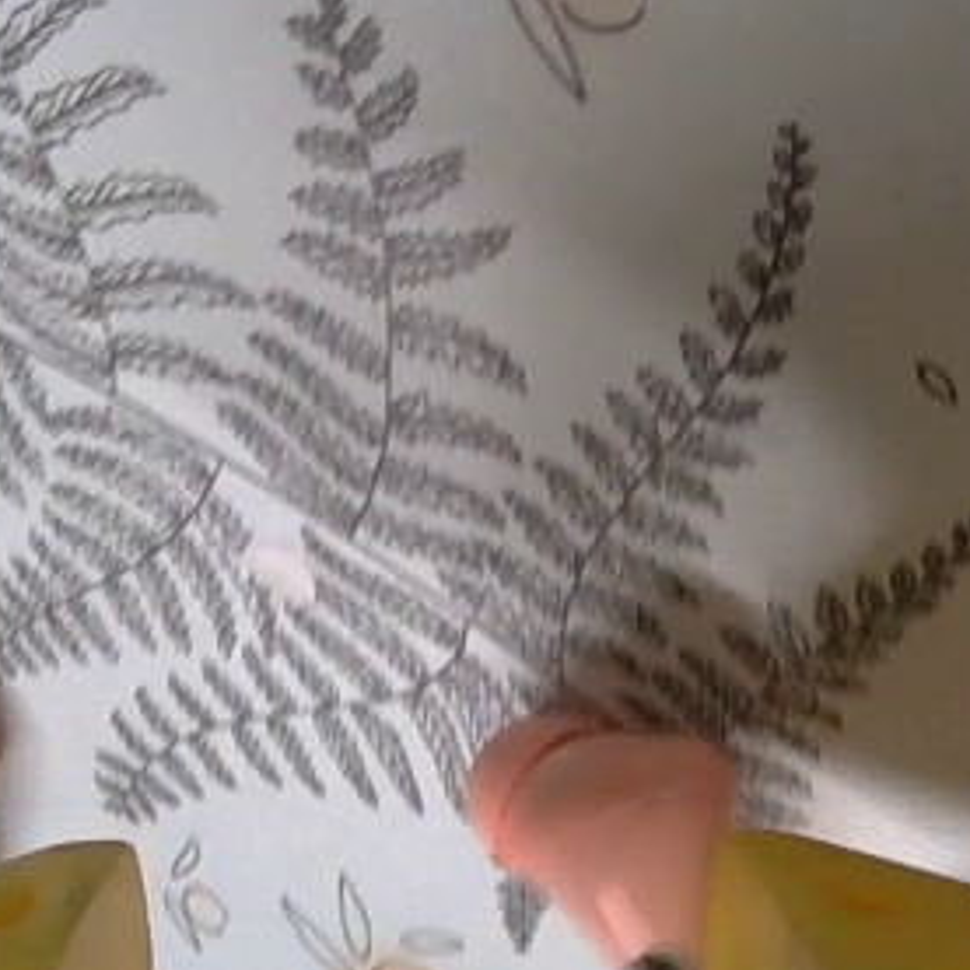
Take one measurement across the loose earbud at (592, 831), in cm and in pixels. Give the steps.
Actual span ≈ 1.5 cm
Edge pixels: (572, 921), (617, 727)
Span in the image = √((617 − 572)² + (921 − 727)²) = 199 px
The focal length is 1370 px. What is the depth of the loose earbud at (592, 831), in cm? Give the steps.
Distance = focal length × actual span / span in the image = 1370 × 1.5 / 199 = 10.3 cm
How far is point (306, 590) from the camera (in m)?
0.118
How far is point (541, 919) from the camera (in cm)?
12.1
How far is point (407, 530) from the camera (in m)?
0.111
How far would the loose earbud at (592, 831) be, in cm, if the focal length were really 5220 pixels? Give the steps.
Distance = focal length × actual span / span in the image = 5220 × 1.5 / 199 = 39.3 cm
